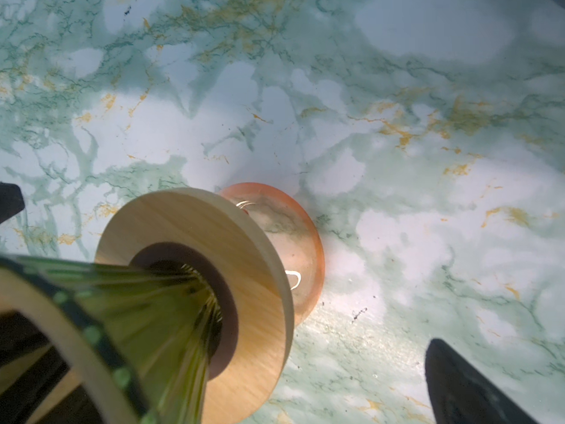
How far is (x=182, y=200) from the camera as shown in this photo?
11.8 cm

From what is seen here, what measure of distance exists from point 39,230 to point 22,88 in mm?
137

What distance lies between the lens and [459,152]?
0.549 ft

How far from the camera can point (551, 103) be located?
0.488ft

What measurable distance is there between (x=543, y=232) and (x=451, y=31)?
0.118 m

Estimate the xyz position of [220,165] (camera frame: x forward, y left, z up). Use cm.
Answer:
(22.2, 4.8, 3.5)

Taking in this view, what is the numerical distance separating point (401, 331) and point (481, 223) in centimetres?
8.3

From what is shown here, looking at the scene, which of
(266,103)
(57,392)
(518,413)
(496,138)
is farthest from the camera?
(266,103)

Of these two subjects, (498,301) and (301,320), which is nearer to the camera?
(498,301)

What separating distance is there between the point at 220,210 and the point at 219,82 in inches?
5.34

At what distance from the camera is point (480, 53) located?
0.155 m

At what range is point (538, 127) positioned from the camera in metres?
0.153

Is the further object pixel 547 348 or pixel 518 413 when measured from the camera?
pixel 547 348

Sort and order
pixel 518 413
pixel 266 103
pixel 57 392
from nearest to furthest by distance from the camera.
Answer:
1. pixel 518 413
2. pixel 57 392
3. pixel 266 103

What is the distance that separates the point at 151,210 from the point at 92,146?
0.637ft

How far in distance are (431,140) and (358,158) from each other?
4.3 centimetres

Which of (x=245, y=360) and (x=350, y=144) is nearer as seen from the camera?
(x=245, y=360)

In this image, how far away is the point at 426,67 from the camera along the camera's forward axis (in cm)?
16.5

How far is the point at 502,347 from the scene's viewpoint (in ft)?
0.586

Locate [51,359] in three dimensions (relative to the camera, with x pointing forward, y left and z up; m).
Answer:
(0.098, 0.076, -0.045)

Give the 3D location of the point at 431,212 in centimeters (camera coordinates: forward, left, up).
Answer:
(17.8, -9.3, 0.0)

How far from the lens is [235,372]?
0.124 m

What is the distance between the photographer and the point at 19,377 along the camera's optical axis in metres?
0.089
